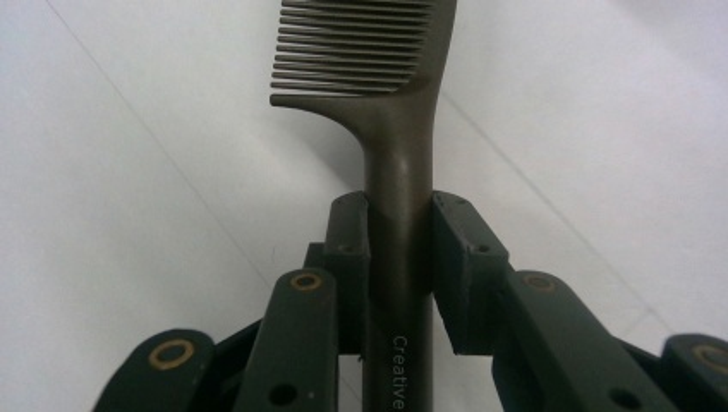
Operator: Point to the comb, then give the depth in centimeters.
Robot: [399, 129], 8.6 centimetres
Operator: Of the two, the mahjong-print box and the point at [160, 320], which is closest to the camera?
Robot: mahjong-print box not found
